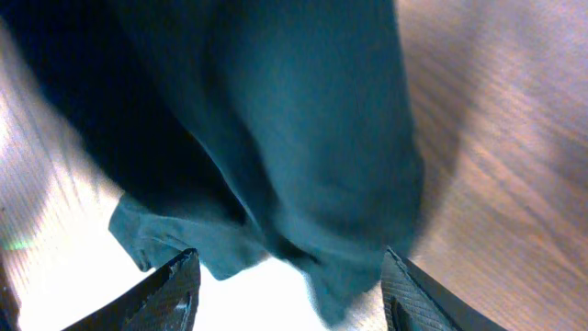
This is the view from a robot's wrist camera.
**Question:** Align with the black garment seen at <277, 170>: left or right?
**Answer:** left

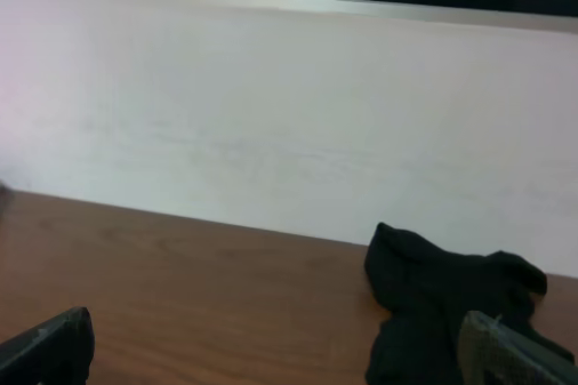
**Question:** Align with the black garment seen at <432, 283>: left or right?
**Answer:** right

